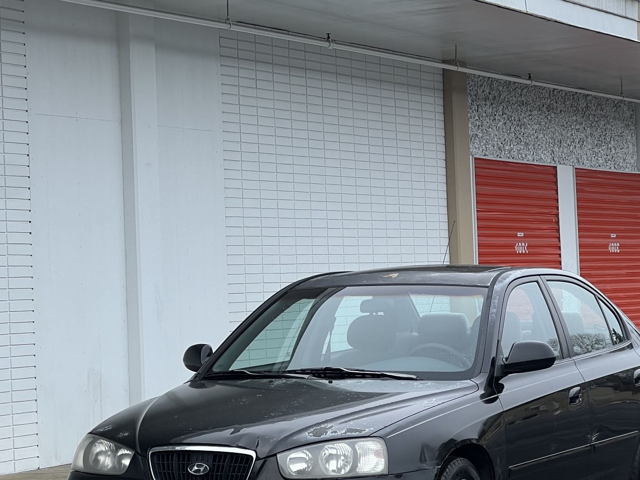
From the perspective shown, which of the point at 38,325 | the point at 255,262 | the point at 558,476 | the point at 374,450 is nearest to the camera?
the point at 374,450

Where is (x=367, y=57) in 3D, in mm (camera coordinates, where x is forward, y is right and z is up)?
(15967, 553, 2114)

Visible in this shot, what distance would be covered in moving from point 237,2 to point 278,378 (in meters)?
6.59

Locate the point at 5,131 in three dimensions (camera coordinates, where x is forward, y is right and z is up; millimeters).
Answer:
(11586, -2647, 911)

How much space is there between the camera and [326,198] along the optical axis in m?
15.2

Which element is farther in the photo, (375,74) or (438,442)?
(375,74)

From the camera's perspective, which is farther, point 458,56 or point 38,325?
point 458,56

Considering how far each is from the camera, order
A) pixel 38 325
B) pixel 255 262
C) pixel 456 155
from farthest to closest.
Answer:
pixel 456 155 > pixel 255 262 > pixel 38 325

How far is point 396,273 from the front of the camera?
7815 millimetres

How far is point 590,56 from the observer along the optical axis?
16.8 meters

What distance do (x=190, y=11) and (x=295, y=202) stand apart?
2.51 m

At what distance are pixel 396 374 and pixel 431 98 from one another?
10.4 metres

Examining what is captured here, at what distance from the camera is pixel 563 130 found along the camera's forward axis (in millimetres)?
19627

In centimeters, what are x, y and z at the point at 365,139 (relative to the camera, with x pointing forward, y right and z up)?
(1586, 52, 116)

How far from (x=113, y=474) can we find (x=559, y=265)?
45.0ft

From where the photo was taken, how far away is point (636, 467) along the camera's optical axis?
817 cm

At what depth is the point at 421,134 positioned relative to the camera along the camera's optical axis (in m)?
16.8

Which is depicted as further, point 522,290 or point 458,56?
point 458,56

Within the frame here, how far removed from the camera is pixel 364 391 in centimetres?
665

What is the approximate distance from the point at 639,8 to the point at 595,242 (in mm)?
5397

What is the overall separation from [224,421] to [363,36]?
926 centimetres

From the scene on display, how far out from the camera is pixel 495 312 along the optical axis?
7271 millimetres

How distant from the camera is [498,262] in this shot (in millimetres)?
18079
